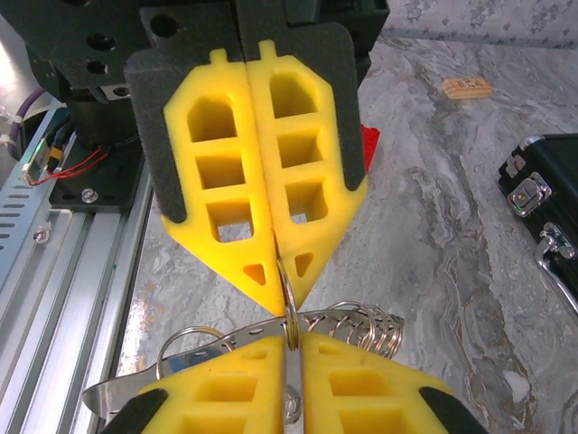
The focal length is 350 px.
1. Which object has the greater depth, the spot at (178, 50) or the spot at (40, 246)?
The farther one is the spot at (40, 246).
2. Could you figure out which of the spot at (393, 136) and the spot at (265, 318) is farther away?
The spot at (393, 136) sits farther back.
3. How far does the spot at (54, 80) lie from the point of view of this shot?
The camera is 27.2 centimetres from the spot at (54, 80).
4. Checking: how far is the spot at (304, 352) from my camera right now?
Estimated at 7.9 centimetres.
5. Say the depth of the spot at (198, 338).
Somewhere near 26.0 centimetres.
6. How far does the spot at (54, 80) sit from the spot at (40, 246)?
About 13.5 centimetres apart.
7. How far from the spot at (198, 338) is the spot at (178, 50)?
Around 22.5 centimetres, point to point.
